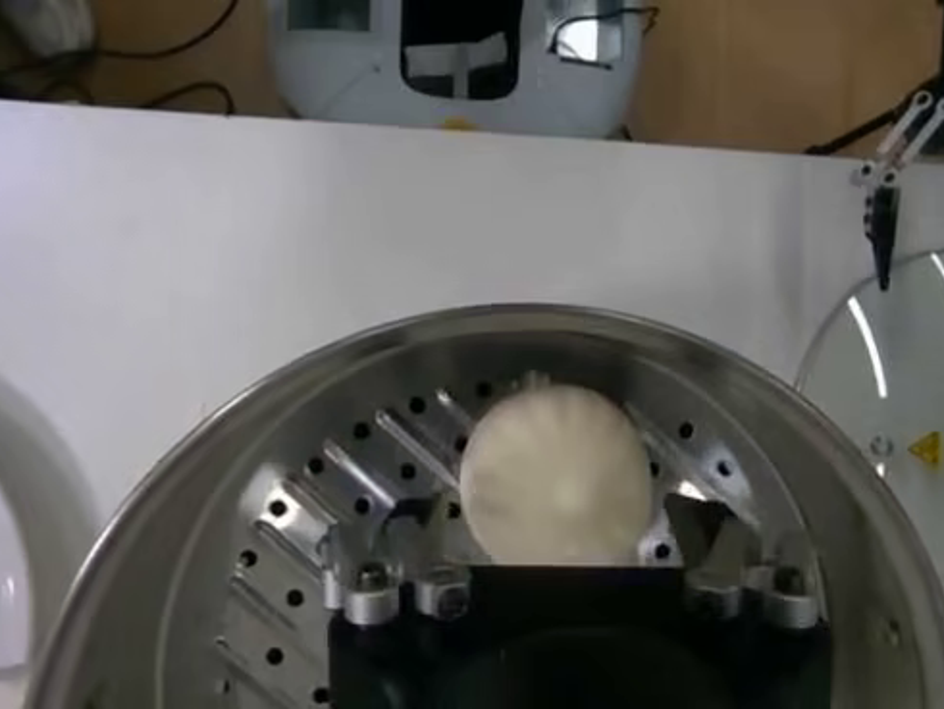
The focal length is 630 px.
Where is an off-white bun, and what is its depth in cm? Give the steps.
Position in the image: (553, 476)
Opposite edges: (461, 474), (648, 474)
Apparent size = 648 - 461 = 187 px
Physical size ≈ 7.1 cm
Depth = focal length * physical size / apparent size = 630 * 7.1 / 187 = 23.9 cm
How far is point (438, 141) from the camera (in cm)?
41.3
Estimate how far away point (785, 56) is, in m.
1.226
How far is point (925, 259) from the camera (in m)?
0.468
